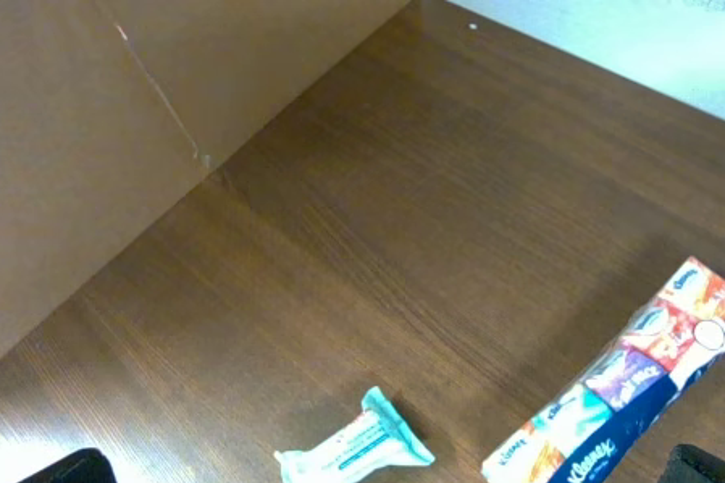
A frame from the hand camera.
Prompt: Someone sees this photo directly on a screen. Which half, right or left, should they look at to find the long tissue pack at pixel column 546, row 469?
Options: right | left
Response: right

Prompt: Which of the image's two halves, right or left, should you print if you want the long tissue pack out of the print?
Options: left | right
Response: left

